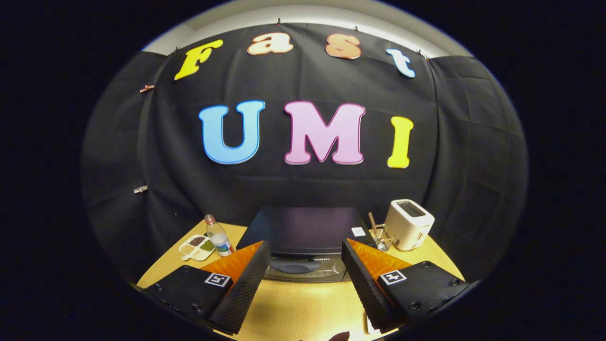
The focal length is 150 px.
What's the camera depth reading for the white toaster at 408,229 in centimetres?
Around 43.8 cm.
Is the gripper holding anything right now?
No, the gripper's jaws are open and nothing is between them.
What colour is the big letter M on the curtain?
Pinkish purple.
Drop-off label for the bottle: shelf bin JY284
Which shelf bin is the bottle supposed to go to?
The bottle should go to shelf bin JY284.
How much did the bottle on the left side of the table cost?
Can't tell from the photo.
